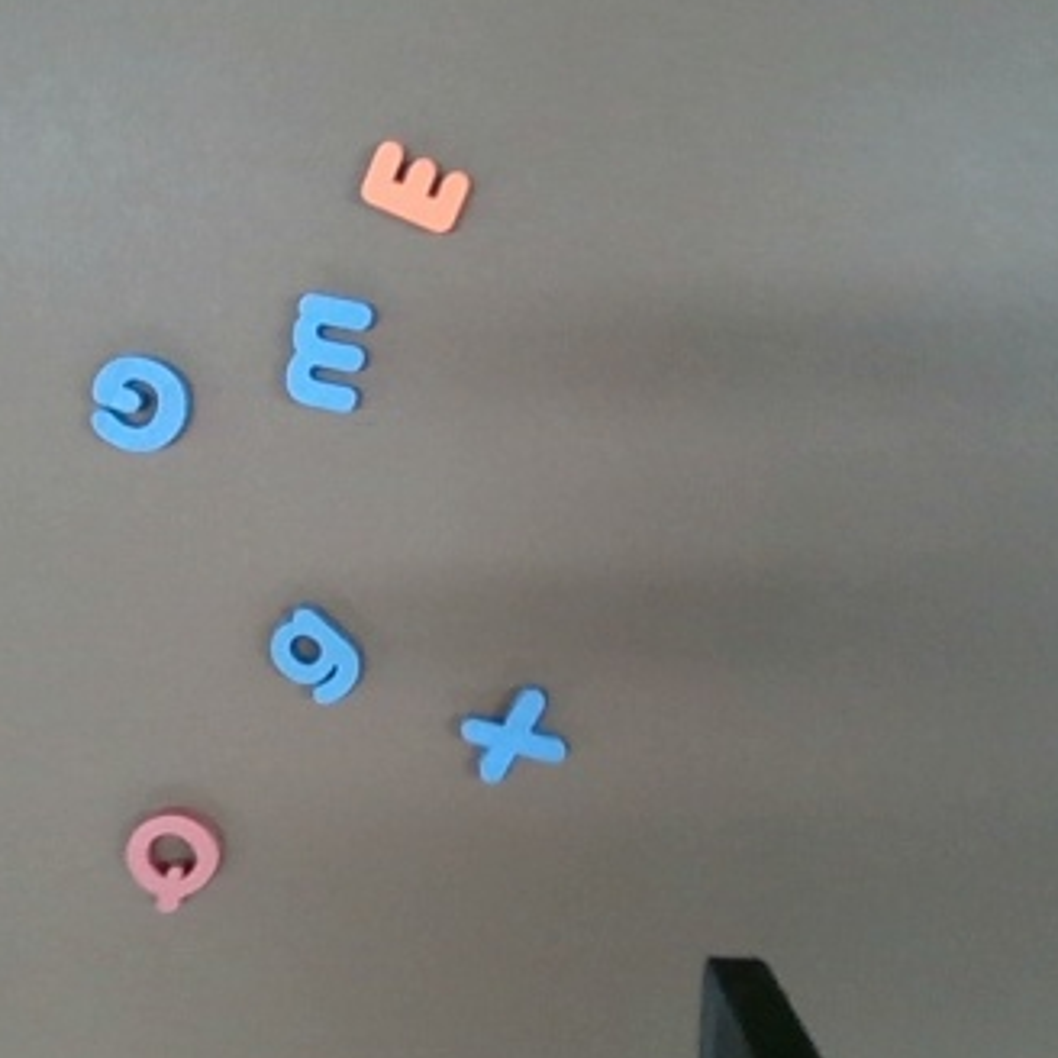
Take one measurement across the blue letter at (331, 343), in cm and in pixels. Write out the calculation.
Real size: about 3.7 cm
Endpoints: (318, 409), (340, 298)
Size in pixels = sqrt((340 - 318)^2 + (409 - 298)^2) = 113 px
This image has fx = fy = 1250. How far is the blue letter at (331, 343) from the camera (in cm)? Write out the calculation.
Distance = focal length * real size / size in pixels = 1250 * 3.7 / 113 = 40.9 cm
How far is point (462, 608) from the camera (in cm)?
44.2
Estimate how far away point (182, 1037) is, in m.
0.478
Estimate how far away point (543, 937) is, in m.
0.472
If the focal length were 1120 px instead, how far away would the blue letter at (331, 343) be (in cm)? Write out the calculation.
Distance = focal length * real size / size in pixels = 1120 * 3.7 / 113 = 36.7 cm
